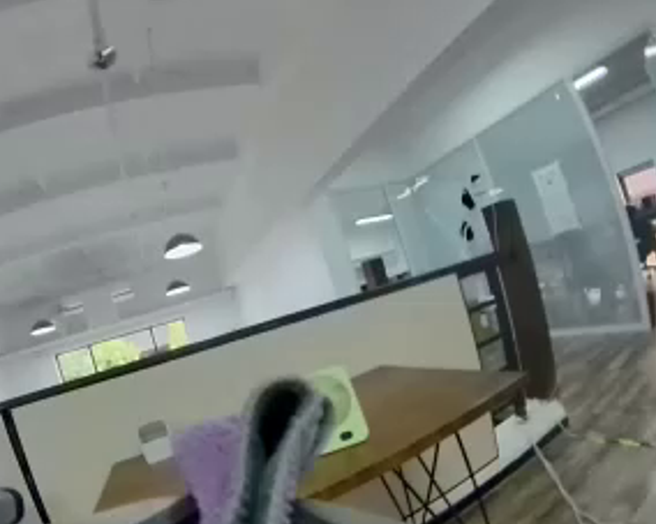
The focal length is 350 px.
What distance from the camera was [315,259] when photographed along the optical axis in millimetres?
4261

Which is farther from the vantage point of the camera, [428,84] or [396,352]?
[428,84]

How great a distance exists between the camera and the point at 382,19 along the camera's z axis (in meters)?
2.276

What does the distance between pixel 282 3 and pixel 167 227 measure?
3.851 meters

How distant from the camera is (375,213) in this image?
493.3cm

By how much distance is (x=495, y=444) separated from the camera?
1.454 m

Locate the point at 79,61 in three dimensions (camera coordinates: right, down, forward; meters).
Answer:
(-2.139, -1.975, 2.543)

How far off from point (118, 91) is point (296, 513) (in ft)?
13.358

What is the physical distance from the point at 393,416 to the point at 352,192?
429.3cm

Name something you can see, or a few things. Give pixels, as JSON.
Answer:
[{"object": "green fan", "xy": [343, 407]}]

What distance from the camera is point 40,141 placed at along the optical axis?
9.490 ft

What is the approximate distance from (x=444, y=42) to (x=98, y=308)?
5805 mm

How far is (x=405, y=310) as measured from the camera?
141.4 centimetres

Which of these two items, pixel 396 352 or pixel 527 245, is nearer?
pixel 396 352

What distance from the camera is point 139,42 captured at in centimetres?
273.2

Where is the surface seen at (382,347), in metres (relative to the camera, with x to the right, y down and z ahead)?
(0.213, 0.321, 1.320)

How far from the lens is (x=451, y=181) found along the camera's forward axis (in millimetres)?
4556

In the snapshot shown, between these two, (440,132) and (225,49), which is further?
(440,132)
